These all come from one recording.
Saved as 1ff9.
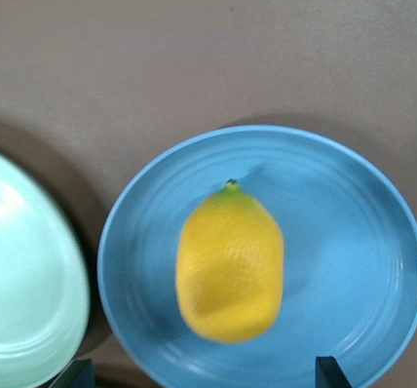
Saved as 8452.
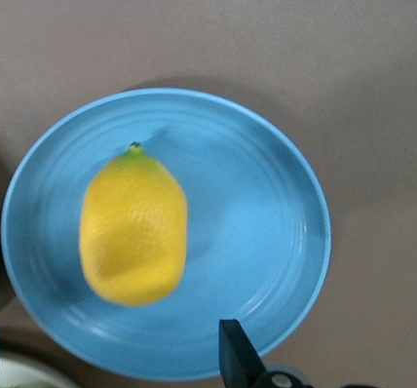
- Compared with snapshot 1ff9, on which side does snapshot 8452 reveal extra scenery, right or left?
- Right
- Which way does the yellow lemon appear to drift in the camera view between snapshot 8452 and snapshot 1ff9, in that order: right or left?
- Right
